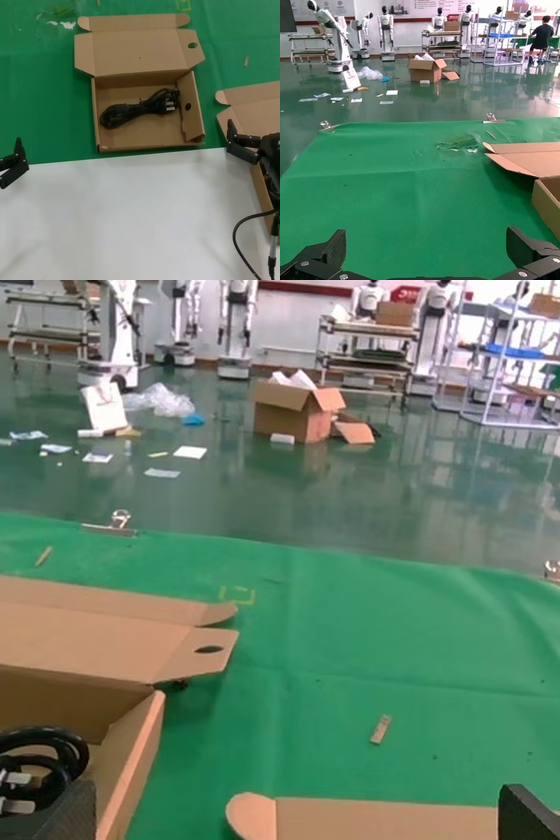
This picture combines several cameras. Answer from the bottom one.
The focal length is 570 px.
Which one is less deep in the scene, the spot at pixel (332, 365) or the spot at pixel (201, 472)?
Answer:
spot at pixel (201, 472)
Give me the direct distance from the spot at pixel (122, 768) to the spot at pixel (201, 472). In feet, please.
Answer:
10.7
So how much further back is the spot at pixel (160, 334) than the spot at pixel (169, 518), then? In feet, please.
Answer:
9.4
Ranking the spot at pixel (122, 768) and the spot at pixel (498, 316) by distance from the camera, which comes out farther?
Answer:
spot at pixel (498, 316)
